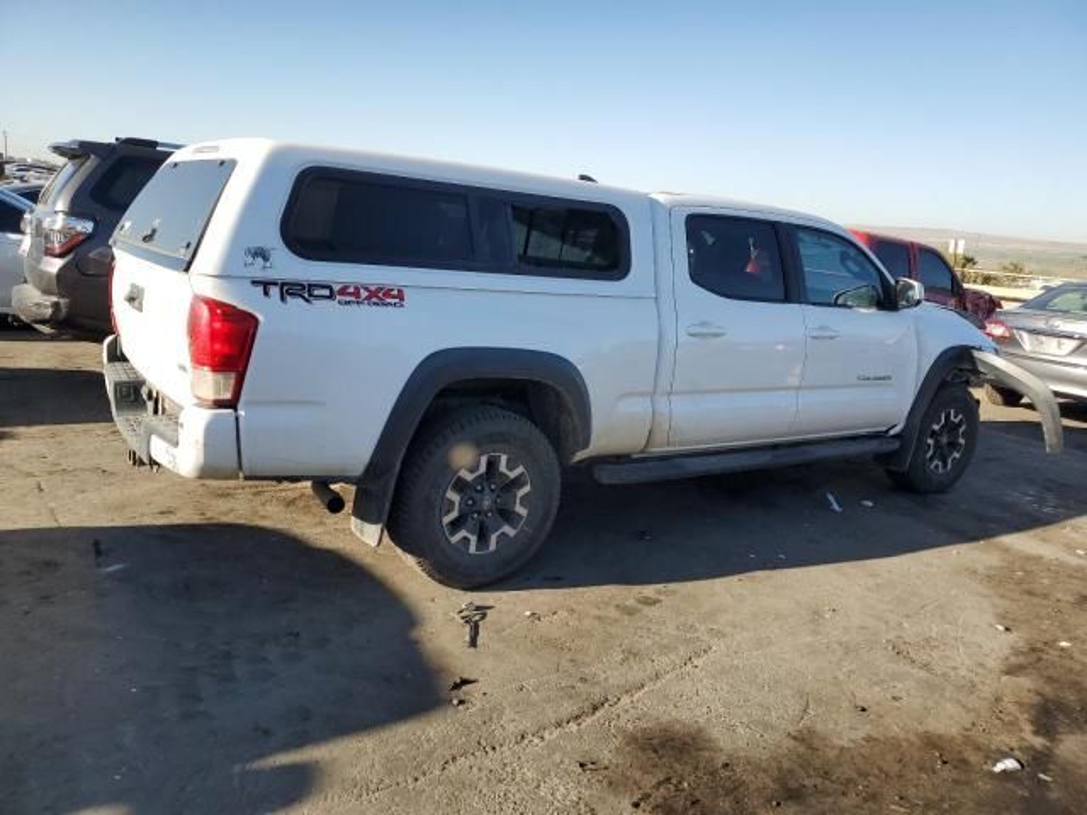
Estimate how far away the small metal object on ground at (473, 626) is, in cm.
411.3
